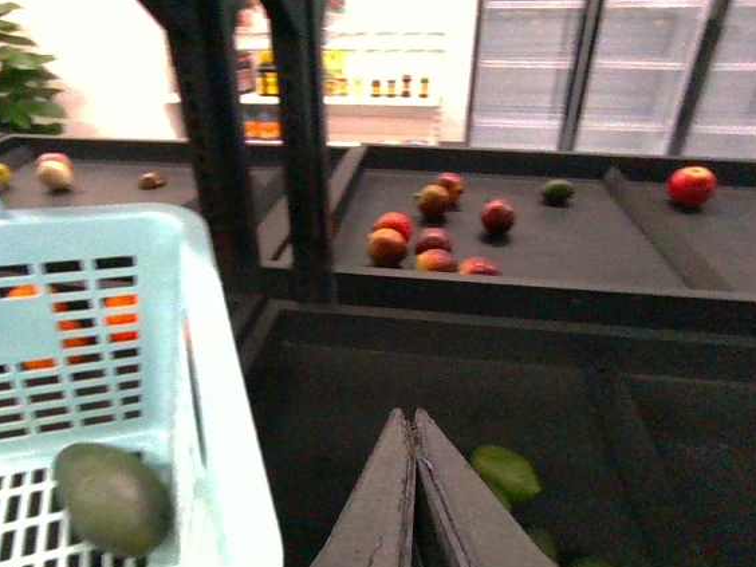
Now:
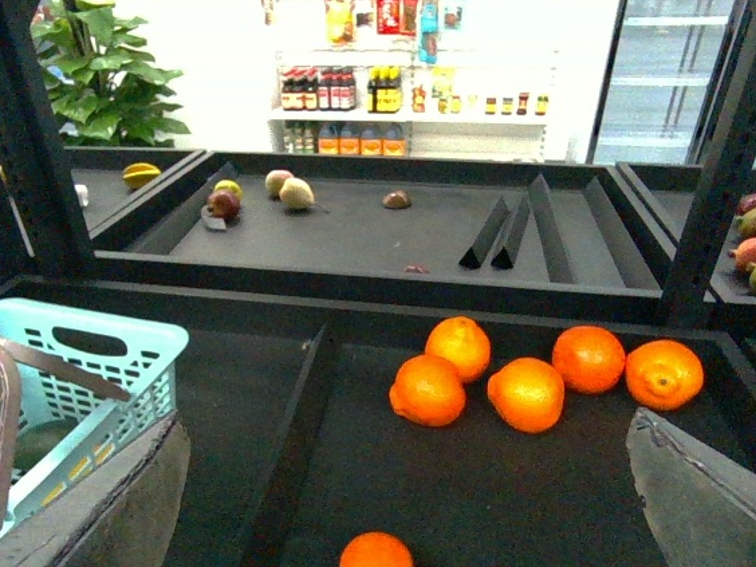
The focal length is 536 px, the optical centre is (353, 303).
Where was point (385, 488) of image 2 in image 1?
hidden
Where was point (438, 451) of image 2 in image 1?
hidden
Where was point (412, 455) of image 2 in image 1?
hidden
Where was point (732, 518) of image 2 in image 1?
on the gripper
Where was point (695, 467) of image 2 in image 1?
on the gripper
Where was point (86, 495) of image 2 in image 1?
on the gripper
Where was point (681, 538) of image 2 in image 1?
on the gripper
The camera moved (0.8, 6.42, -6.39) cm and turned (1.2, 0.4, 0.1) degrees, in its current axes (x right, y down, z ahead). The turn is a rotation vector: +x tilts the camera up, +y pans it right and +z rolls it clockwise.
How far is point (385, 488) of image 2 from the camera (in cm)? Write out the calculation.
Same point in image 1: hidden, so can't triangulate
Depth ≈ 62.0 cm
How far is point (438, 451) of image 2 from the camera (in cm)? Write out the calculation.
Same point in image 1: hidden, so can't triangulate
Depth ≈ 66.1 cm
